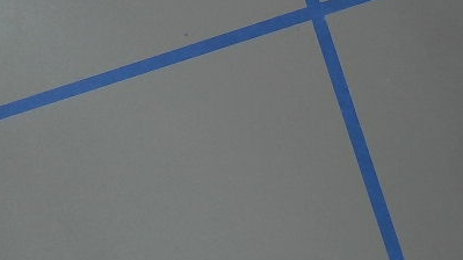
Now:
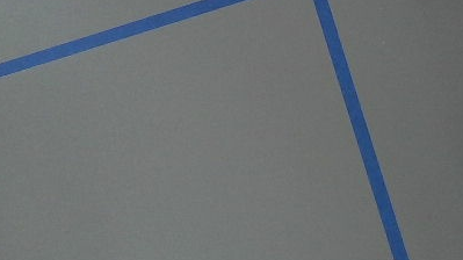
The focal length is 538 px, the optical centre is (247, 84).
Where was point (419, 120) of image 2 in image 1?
[425, 156]
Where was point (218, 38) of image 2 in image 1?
[225, 77]
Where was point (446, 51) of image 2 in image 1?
[450, 88]
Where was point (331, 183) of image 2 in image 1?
[339, 220]
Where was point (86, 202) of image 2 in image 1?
[96, 241]
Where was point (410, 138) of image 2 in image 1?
[416, 174]
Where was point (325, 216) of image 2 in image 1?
[333, 252]
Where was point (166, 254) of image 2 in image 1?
out of view
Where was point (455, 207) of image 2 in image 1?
[462, 242]
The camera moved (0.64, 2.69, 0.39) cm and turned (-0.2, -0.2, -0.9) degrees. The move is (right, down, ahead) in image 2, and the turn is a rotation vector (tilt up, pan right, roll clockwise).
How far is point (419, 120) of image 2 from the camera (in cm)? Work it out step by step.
Same point in image 1: (425, 156)
Lens distortion: small
Without the rotation = (425, 156) rotated by (0.2, 0.2, 0.9) degrees = (426, 157)
Shift in y = 157 − 120 = 37 px
Pixels from centre = 157 − 84 = 73 px
Depth = (focal length × move down − pixels from centre × move ahead) ÷ shift = (538 × 2.69 − 73 × 0.39) ÷ 37 = (1447.22 − 28.47) ÷ 37 = 1418.75 ÷ 37 = 38.3 cm
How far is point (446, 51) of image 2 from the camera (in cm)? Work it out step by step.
Same point in image 1: (450, 88)
Lens distortion: small
Without the rotation = (450, 88) rotated by (0.2, 0.2, 0.9) degrees = (452, 89)
Shift in y = 89 − 51 = 38 px
Pixels from centre = 89 − 84 = 5 px
Depth = (focal length × move down − pixels from centre × move ahead) ÷ shift = (538 × 2.69 − 5 × 0.39) ÷ 38 = (1447.22 − 1.95) ÷ 38 = 1445.27 ÷ 38 = 38.0 cm
